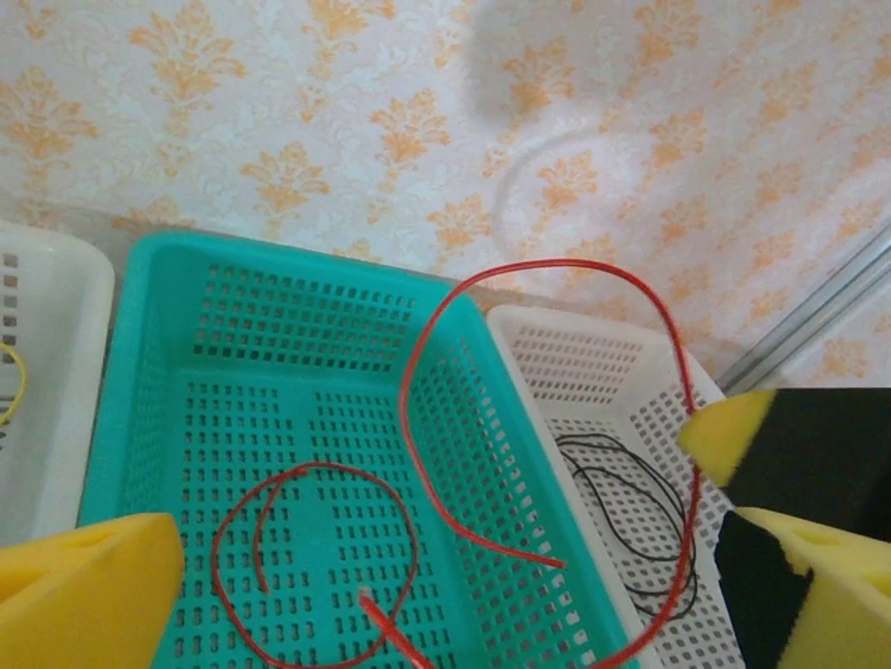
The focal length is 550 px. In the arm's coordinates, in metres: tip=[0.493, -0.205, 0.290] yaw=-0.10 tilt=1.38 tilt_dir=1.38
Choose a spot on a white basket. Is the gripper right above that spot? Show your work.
White basket: at (57, 282)
Where the gripper would land: below the image
Offset right in the image ≈ -0.171 m
Offset up in the image ≈ 0.220 m
Image right, in the arm's axes = (cos(yaw), sin(yaw)) = (cos(-0.10), sin(-0.10)) = (0.995, -0.100)
Image up, in the arm's axes = (-sin(yaw), cos(yaw)) = (0.100, 0.995)
Move = offset right × image right + offset up × image up = -0.171 × (0.995, -0.100) + 0.220 × (0.100, 0.995) = (-0.148, 0.236) m
New position = tip + move = (0.493, -0.205) + (-0.148, 0.236) = (0.345, 0.031) m
Distance to move = √((-0.148)² + 0.236²) = 0.279 m
Lined up (within 0.02 m)? 0.279 ≥ 0.02, so no
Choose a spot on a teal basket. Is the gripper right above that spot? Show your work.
Teal basket: at (258, 358)
Where the gripper would land: below the image
Offset right in the image ≈ -0.048 m
Offset up in the image ≈ 0.283 m
Image right, in the arm's axes = (cos(yaw), sin(yaw)) = (cos(-0.10), sin(-0.10)) = (0.995, -0.100)
Image up, in the arm's axes = (-sin(yaw), cos(yaw)) = (0.100, 0.995)
Move = offset right × image right + offset up × image up = -0.048 × (0.995, -0.100) + 0.283 × (0.100, 0.995) = (-0.019, 0.286) m
New position = tip + move = (0.493, -0.205) + (-0.019, 0.286) = (0.474, 0.081) m
Distance to move = √((-0.019)² + 0.286²) = 0.287 m
Lined up (within 0.02 m)? 0.287 ≥ 0.02, so no
